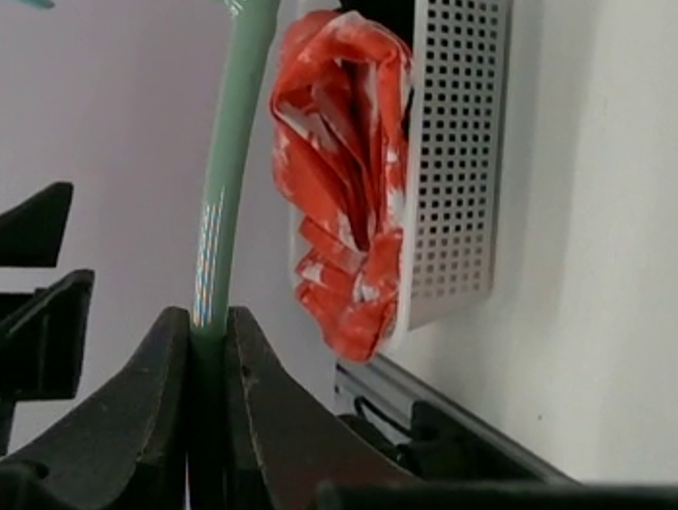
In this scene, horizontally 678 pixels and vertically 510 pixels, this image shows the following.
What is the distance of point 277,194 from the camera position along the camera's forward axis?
922 millimetres

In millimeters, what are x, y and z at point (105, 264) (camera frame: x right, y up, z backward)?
(-271, -12, -856)

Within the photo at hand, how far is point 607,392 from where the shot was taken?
0.562m

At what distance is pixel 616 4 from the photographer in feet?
1.767

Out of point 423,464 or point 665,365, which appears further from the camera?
point 423,464

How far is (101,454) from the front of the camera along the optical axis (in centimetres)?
7.6

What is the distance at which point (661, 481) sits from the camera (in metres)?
0.521

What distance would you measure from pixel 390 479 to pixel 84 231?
0.825 metres

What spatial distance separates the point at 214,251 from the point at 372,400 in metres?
0.800

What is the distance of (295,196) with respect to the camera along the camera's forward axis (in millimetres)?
758

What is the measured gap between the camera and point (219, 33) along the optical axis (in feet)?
2.816

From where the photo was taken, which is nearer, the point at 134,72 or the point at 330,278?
the point at 330,278

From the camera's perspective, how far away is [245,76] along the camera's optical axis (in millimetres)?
121

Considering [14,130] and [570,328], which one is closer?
[570,328]

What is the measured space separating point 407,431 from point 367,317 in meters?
0.233

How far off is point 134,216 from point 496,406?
44.4 centimetres

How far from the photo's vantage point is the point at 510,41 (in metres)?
0.645

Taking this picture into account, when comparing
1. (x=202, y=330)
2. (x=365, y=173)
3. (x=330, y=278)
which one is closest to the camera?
(x=202, y=330)

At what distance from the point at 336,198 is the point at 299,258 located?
21.0cm

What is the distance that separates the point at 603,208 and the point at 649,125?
0.067m

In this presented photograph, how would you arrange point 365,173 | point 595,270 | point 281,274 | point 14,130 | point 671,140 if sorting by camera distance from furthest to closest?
point 281,274 > point 14,130 > point 365,173 > point 595,270 > point 671,140

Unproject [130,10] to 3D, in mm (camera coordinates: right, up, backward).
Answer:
(-232, 274, -815)

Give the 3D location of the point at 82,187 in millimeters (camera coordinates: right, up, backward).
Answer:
(-291, 76, -829)
